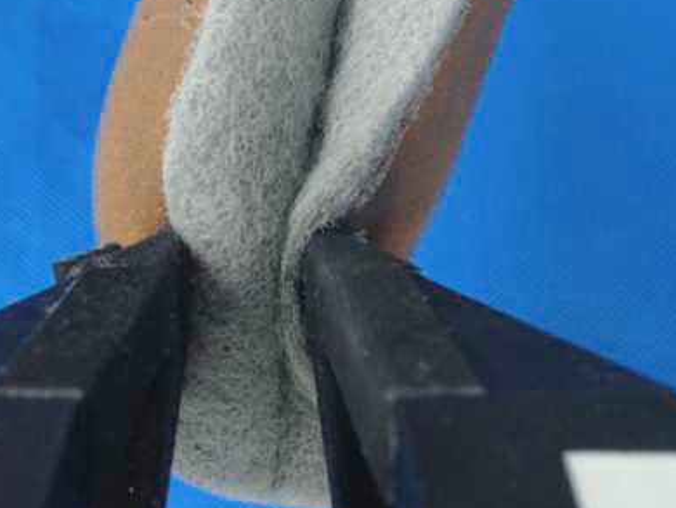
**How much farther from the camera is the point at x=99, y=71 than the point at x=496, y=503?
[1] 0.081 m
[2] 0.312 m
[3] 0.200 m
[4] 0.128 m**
3

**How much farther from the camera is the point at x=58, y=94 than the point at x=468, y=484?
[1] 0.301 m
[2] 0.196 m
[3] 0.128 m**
2

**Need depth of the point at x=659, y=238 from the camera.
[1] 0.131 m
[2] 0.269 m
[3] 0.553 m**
2

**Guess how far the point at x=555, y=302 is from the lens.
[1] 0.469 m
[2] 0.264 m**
2

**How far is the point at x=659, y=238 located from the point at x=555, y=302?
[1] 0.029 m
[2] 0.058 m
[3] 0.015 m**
1

